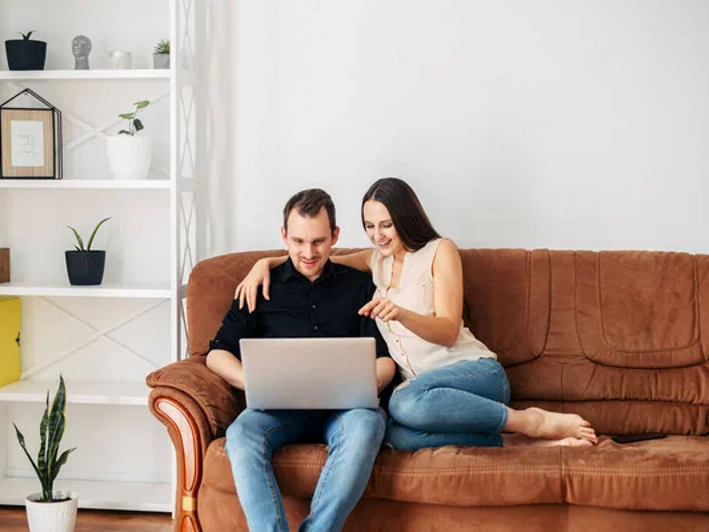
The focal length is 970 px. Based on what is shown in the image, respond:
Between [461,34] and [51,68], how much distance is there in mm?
1635

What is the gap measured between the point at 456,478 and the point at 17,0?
103 inches

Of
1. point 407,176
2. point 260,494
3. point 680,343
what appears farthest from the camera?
point 407,176

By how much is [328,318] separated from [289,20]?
1320 mm

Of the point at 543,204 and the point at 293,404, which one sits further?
the point at 543,204

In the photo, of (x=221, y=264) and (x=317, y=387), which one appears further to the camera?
(x=221, y=264)

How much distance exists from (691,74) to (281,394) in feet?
6.57

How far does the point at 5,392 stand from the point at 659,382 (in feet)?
7.76

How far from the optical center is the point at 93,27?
3.84 m

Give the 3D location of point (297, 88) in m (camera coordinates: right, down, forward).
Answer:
(-0.22, -0.69, 3.77)

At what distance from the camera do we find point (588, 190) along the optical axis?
362 cm

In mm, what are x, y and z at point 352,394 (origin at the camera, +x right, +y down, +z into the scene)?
(-6, 350, 2648)

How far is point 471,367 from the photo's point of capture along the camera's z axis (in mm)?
2959

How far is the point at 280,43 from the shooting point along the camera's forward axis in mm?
3766

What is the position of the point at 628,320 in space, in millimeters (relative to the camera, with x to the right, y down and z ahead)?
(901, 180, 3193)

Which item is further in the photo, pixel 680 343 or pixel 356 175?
pixel 356 175

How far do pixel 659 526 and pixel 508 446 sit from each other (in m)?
0.49

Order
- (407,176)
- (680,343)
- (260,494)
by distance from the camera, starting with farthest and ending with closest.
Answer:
(407,176) > (680,343) > (260,494)

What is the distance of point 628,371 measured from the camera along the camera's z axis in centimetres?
318

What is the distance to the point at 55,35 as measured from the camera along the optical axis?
3865mm

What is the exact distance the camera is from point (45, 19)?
387 cm

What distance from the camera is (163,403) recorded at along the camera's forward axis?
2.81 metres

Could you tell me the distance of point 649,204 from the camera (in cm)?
359
